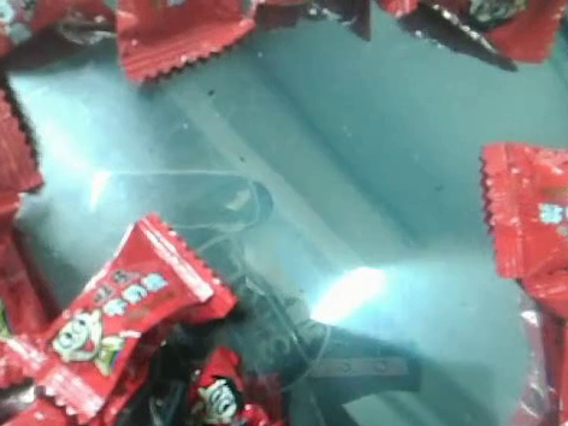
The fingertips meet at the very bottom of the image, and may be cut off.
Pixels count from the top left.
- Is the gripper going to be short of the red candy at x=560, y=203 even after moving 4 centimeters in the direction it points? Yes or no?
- no
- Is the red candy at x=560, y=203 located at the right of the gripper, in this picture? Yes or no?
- yes
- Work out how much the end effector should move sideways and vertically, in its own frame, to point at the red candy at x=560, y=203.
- 6.6 centimeters to the right; 4.0 centimeters up
